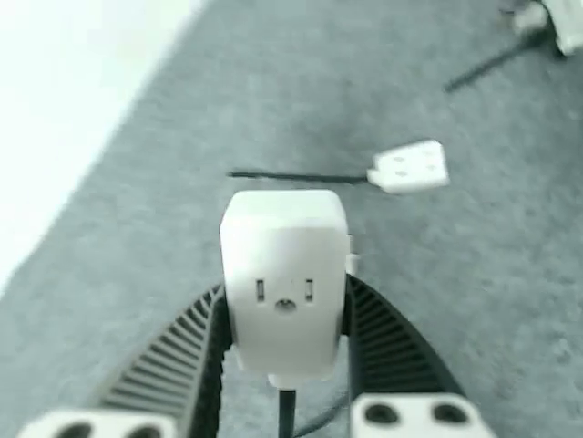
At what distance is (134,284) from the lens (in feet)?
1.307

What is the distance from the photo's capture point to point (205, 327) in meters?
0.102

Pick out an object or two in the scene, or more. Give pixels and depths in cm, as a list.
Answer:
- white outlet socket [284, 275]: 10.4 cm

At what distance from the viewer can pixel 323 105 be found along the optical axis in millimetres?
374

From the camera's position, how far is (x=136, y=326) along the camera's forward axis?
0.386 meters

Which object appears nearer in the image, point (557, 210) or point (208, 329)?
point (208, 329)

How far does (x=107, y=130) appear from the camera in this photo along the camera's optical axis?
45.2 centimetres

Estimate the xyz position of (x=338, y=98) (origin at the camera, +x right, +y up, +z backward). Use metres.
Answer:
(0.044, 0.109, -0.371)

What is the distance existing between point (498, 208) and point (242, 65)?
0.272 meters

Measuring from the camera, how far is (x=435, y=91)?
0.342 m

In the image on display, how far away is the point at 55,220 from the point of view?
1.498ft

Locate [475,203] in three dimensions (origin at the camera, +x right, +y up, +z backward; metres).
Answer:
(0.141, 0.012, -0.313)

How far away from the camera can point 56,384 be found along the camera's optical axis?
1.314 ft

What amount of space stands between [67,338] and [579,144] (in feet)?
1.561

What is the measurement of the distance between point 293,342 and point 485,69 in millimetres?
308

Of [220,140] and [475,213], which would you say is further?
[220,140]

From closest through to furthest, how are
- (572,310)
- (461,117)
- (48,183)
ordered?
(572,310), (461,117), (48,183)

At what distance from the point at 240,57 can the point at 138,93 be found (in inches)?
4.92
